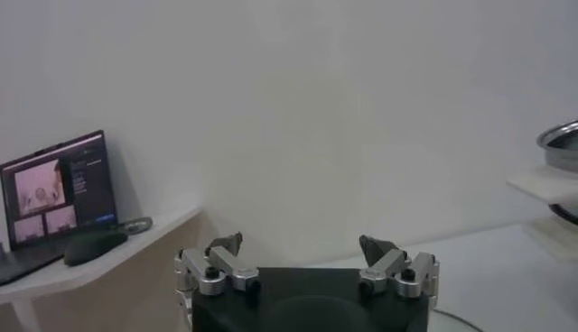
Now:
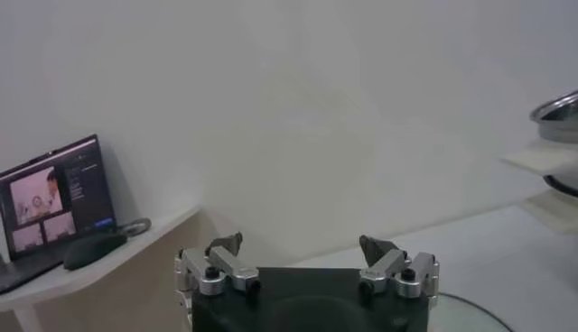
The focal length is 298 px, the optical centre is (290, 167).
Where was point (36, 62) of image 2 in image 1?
[48, 55]
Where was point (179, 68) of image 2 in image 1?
[188, 69]
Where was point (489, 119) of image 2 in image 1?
[494, 137]
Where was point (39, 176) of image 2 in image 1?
[43, 168]
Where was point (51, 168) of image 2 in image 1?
[56, 161]
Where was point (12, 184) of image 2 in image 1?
[16, 174]
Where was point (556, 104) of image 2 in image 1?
[563, 129]
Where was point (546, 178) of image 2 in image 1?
[552, 206]
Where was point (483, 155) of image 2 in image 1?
[487, 173]
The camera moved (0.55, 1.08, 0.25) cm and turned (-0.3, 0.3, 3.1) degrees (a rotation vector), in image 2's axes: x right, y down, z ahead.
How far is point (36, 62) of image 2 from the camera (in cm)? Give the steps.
Match in image 1: (48, 55)
Lens distortion: small
Corrected for the turn = (48, 55) rotated by (0.3, -0.3, -3.1) degrees = (39, 66)
Disparity in y = 66 − 62 = 4 px, too small to triangulate
Depth ≈ 76.5 cm
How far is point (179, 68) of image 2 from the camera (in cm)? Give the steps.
Match in image 1: (188, 69)
Lens distortion: small
Corrected for the turn = (188, 69) rotated by (0.3, -0.3, -3.1) degrees = (181, 73)
Disparity in y = 73 − 68 = 5 px, too small to triangulate
Depth ≈ 69.1 cm
